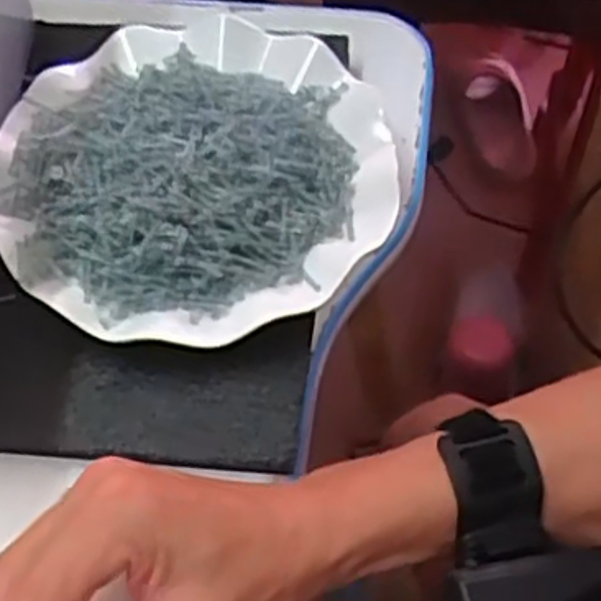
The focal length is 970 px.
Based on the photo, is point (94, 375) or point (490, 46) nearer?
point (94, 375)

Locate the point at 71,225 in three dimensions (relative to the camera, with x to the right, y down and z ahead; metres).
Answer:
(-0.099, -0.031, 0.437)

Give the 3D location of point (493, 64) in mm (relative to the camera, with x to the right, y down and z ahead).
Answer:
(276, -331, 1400)

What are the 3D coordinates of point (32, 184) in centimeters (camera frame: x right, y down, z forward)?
(-12.2, -5.1, 46.3)

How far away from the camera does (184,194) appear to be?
1.429ft

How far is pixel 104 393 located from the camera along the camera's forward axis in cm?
43.1

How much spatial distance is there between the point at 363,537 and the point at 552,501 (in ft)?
0.27

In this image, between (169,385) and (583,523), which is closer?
(583,523)

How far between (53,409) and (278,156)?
0.495 ft

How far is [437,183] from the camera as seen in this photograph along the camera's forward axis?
112.2 cm

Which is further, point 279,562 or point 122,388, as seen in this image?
point 122,388

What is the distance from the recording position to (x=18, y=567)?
324 mm

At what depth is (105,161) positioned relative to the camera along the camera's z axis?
17.69 inches

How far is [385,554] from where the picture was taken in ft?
1.19

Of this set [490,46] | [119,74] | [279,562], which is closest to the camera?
[279,562]

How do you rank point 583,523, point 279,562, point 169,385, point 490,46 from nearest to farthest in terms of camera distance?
1. point 279,562
2. point 583,523
3. point 169,385
4. point 490,46

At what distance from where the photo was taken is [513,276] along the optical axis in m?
1.21

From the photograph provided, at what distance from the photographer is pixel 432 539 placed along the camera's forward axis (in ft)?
1.20

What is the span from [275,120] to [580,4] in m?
0.53

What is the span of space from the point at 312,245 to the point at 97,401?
0.12 m

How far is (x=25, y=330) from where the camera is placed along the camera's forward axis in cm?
44.8

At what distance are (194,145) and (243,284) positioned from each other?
72 mm

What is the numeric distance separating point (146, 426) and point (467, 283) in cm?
80.8
